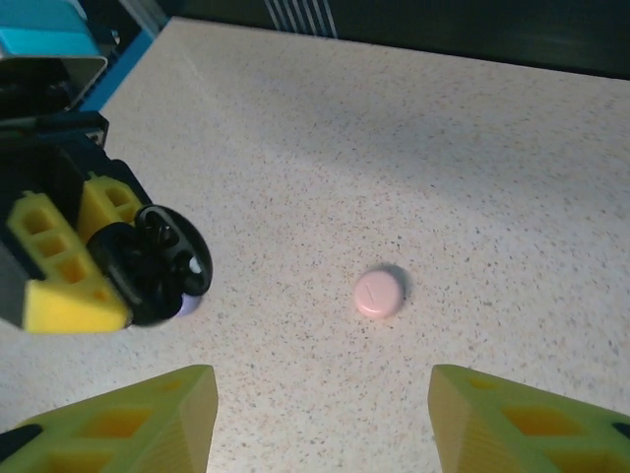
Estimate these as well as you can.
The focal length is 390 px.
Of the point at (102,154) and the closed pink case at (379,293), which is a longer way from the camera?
closed pink case at (379,293)
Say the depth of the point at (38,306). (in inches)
5.9
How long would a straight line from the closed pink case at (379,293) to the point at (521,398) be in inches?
12.0
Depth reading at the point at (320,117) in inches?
20.3
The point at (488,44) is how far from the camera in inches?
17.9
